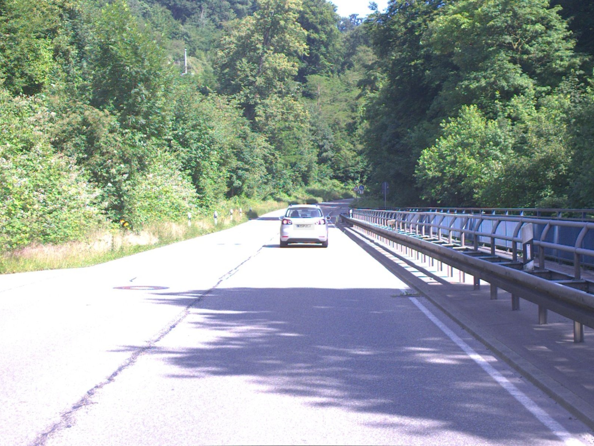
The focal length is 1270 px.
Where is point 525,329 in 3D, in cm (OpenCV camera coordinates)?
(233, 108, 1301)

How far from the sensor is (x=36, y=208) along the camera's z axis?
110 ft

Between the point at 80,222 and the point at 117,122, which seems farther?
the point at 117,122

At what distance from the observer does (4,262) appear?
28.6m

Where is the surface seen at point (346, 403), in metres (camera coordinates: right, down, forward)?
(0.34, 1.22, 8.62)

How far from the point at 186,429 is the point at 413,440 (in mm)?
1358

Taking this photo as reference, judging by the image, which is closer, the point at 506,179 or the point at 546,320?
the point at 546,320

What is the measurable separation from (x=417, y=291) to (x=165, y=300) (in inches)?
168

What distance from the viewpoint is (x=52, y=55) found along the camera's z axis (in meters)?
46.5

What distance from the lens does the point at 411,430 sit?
7571mm

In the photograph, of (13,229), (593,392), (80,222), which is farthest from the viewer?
(80,222)

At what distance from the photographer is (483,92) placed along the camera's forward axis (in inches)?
3083

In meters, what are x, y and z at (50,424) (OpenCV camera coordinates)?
(-1.49, 1.20, 7.67)

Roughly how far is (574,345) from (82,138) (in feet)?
115

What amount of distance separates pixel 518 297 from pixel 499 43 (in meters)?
61.1

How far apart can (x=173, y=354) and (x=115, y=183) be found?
1344 inches

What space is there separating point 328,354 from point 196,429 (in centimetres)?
410

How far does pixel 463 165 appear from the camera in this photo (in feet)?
231

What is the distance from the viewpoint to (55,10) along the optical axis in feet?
156

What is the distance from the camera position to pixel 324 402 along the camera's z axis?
28.4ft

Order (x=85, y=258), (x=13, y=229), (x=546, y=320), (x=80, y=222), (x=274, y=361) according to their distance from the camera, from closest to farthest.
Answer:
(x=274, y=361), (x=546, y=320), (x=13, y=229), (x=85, y=258), (x=80, y=222)

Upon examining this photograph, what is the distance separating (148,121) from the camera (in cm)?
4532
